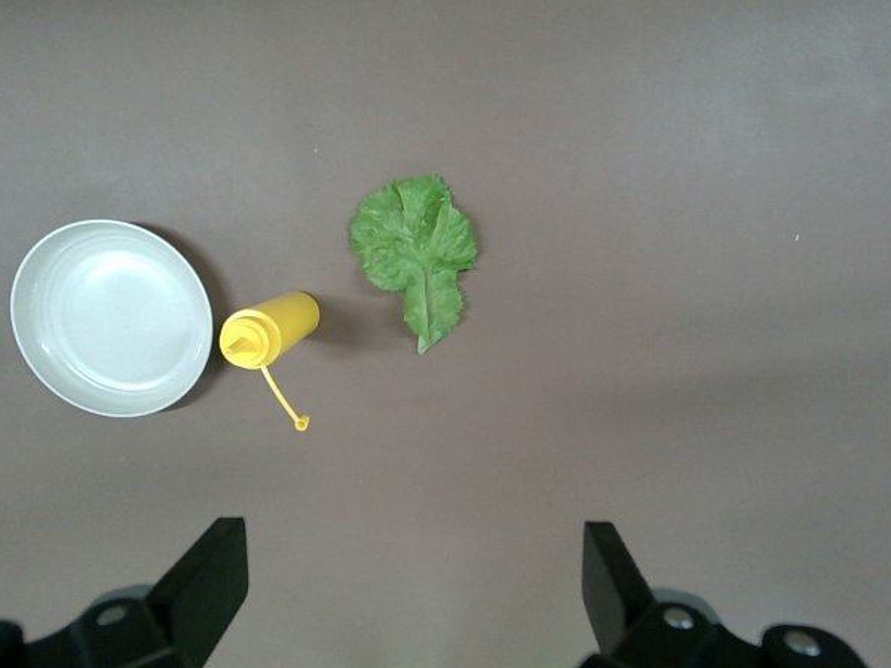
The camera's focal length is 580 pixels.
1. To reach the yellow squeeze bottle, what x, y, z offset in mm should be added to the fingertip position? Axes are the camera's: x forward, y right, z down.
[287, -143, -55]
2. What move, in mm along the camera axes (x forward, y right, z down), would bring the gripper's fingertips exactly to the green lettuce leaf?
[400, -32, -142]
